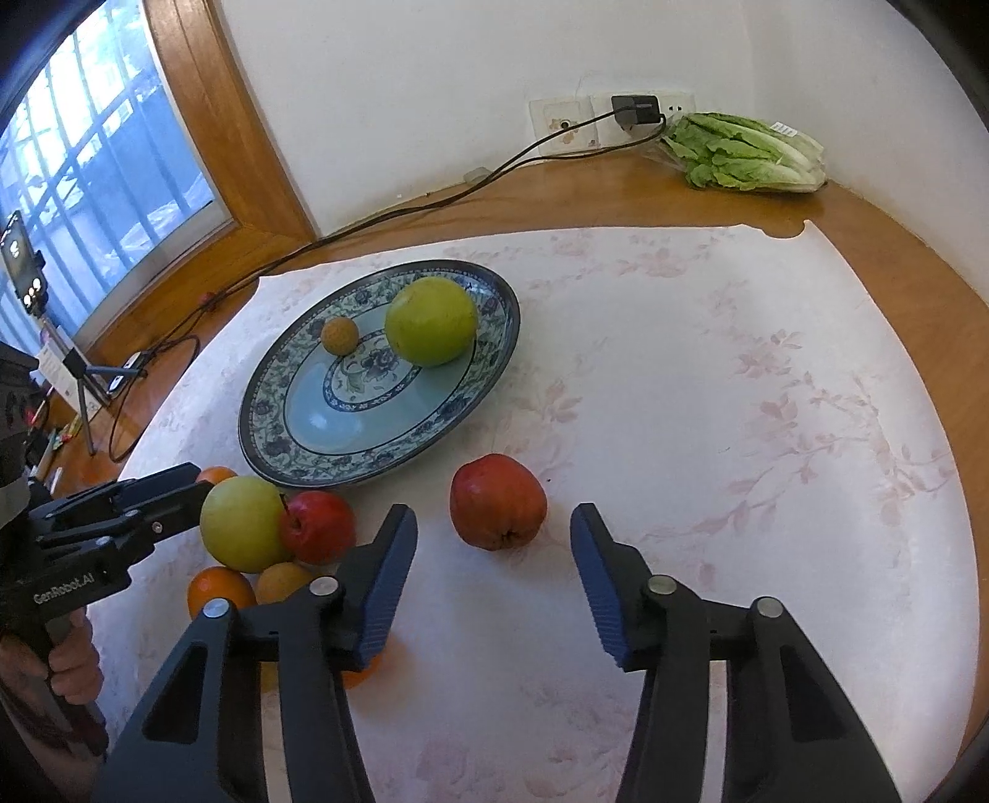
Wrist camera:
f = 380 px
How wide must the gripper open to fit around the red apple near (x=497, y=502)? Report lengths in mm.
roughly 32 mm
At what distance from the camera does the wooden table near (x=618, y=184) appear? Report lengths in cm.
roughly 33.9 cm
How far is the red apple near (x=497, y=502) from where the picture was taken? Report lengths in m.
roughly 0.117 m
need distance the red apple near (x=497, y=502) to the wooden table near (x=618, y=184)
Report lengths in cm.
roughly 37.3 cm
